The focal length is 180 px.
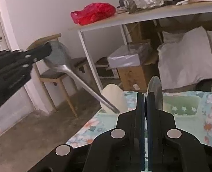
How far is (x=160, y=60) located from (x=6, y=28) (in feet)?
4.95

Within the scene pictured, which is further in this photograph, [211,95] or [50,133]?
[50,133]

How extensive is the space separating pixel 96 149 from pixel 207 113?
1.347 ft

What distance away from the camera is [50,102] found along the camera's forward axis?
176.2 centimetres

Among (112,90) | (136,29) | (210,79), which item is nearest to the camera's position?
(112,90)

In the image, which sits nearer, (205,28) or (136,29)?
(205,28)

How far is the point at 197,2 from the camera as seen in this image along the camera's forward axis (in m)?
0.69

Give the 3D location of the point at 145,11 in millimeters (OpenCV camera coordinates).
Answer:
(205, -399, 886)

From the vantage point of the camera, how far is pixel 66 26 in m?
1.86

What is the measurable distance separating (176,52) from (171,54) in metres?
0.04

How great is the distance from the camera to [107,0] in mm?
2255

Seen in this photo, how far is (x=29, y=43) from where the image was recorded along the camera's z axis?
159.0 centimetres

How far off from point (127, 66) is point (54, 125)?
0.85 meters

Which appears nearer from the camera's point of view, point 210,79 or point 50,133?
point 210,79

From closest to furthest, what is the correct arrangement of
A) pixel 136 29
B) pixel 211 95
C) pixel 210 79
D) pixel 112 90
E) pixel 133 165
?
pixel 133 165 → pixel 112 90 → pixel 211 95 → pixel 210 79 → pixel 136 29

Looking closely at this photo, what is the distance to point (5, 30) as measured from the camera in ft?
5.13

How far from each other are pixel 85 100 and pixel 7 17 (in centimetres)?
112.4

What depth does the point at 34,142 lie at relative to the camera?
4.606ft

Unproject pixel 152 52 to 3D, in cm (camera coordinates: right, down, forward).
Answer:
(39.2, -28.7, 147.5)

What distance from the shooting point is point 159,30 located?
1.99 metres

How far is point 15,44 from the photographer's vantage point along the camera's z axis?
5.081 ft

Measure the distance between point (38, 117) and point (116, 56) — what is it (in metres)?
1.05

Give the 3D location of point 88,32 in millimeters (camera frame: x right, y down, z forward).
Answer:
(-225, -628, 2082)
